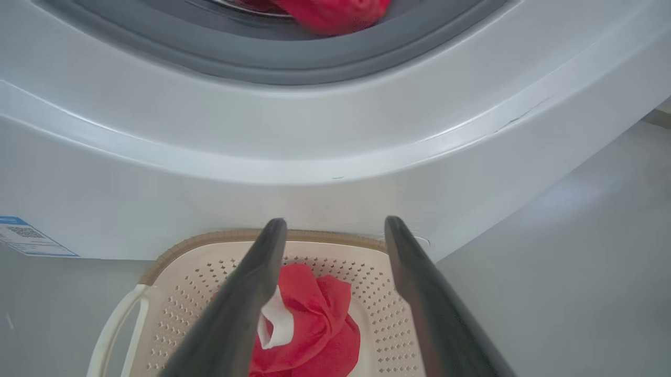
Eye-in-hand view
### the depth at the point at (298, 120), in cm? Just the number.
20

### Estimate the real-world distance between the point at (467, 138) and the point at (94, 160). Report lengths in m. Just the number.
0.30

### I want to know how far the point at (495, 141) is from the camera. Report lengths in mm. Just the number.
218

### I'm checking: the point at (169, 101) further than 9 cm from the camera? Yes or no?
yes

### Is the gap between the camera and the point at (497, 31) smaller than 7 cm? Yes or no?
no

